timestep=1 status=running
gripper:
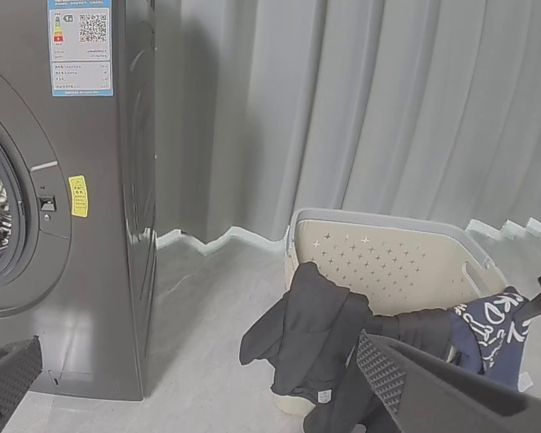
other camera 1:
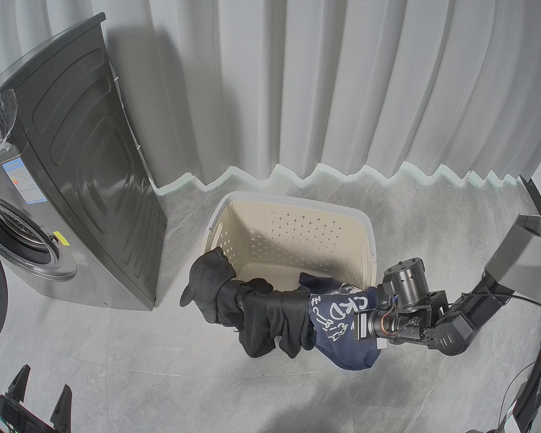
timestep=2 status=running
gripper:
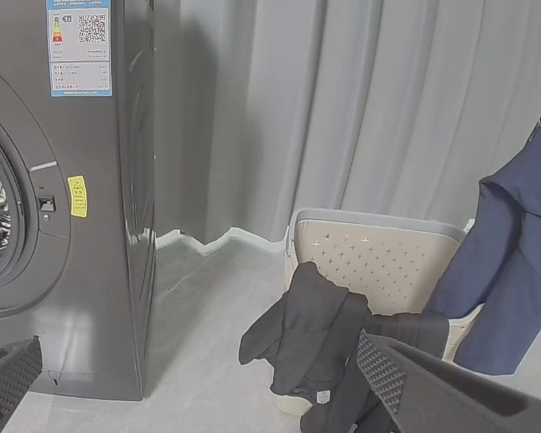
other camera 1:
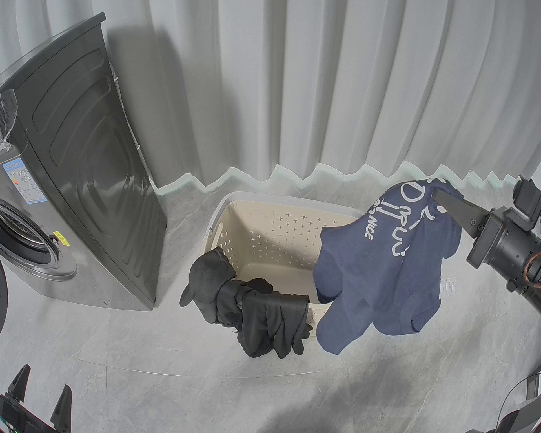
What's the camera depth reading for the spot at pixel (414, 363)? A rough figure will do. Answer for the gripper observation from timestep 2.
85 mm

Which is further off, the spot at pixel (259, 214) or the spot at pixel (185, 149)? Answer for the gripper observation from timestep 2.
the spot at pixel (259, 214)

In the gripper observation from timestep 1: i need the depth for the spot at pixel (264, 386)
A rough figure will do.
722 mm

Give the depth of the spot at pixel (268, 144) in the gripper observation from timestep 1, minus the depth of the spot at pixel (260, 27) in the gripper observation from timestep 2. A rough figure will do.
159 mm

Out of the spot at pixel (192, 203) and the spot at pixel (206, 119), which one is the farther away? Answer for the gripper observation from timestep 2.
the spot at pixel (192, 203)

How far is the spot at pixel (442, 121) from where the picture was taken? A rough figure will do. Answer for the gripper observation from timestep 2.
1114 mm

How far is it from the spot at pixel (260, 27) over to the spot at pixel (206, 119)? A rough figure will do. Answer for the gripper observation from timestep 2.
311 mm

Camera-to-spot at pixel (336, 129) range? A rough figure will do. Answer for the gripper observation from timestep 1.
1036 mm

